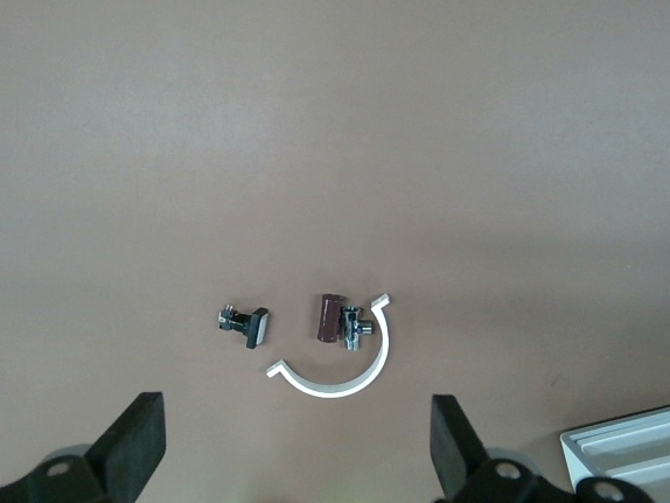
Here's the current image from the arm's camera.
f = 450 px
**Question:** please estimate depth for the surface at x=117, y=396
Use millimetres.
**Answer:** approximately 658 millimeters

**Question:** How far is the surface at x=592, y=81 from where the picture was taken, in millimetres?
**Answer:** approximately 569 millimeters

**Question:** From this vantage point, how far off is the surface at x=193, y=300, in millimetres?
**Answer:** approximately 630 millimeters

